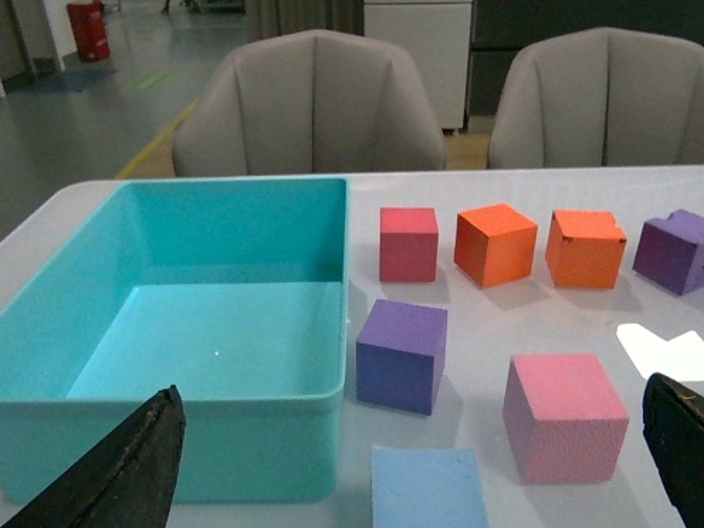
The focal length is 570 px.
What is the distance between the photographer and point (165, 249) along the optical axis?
0.630m

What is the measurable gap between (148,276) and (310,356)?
9.21 inches

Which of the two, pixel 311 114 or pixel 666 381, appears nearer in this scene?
pixel 666 381

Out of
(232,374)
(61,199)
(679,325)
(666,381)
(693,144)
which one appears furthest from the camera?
(693,144)

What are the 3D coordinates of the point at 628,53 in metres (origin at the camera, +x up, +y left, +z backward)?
(0.390, -0.511, -1.046)

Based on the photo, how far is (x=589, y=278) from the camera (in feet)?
1.890

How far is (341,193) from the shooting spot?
594 millimetres

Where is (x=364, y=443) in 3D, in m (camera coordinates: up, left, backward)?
(-0.132, -0.009, -0.417)

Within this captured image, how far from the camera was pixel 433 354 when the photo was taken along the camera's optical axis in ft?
1.320

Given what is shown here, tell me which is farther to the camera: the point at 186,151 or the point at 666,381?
the point at 186,151

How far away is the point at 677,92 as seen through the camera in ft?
3.349

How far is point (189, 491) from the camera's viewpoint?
0.364m

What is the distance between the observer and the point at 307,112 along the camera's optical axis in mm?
1093

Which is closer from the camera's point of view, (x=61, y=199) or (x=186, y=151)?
(x=61, y=199)

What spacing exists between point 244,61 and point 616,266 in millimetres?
778

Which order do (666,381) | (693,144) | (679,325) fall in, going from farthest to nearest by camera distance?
(693,144)
(679,325)
(666,381)

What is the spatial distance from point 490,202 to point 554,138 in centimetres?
34.2

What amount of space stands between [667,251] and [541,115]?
20.75 inches

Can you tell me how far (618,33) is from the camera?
1075mm

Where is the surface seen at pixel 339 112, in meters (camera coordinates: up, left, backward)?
(0.288, 0.023, -1.078)

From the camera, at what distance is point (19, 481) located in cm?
35.8

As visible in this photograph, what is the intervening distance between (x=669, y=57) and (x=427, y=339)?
0.918m

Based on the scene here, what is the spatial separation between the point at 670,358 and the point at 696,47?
2.673 feet
